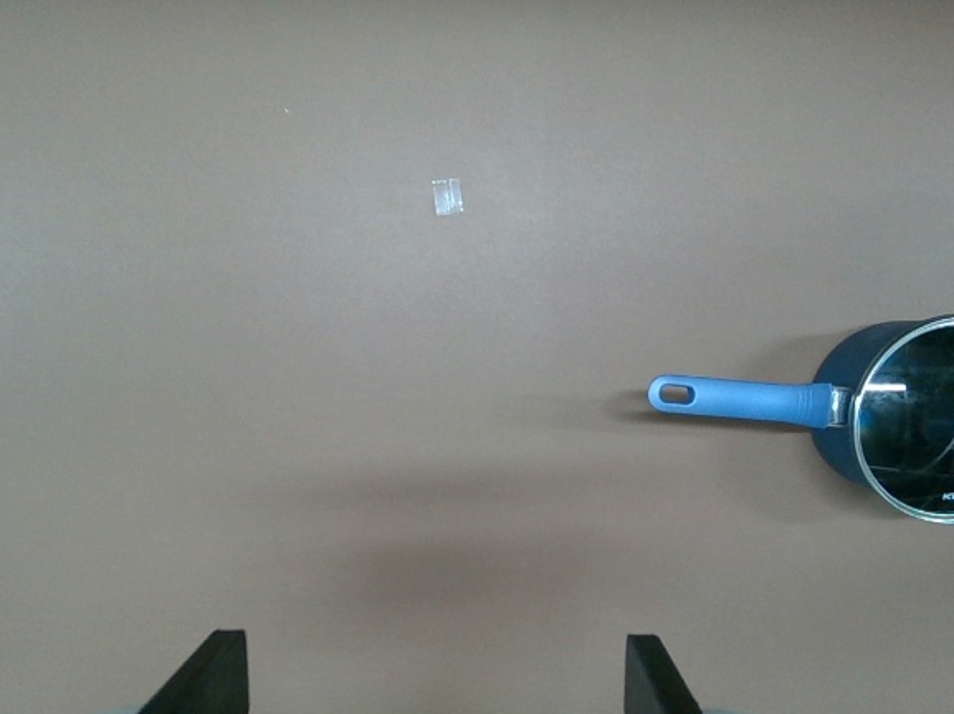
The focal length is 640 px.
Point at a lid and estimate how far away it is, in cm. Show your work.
Location: (928, 405)
Endpoints: (929, 323), (929, 518)
Span in the image = 518 − 323 = 195 px
Actual span ≈ 16.3 cm
Distance = focal length × actual span / span in the image = 640 × 16.3 / 195 = 53.5 cm
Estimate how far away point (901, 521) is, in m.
0.613
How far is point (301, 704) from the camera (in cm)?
63.4
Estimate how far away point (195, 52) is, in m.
0.552
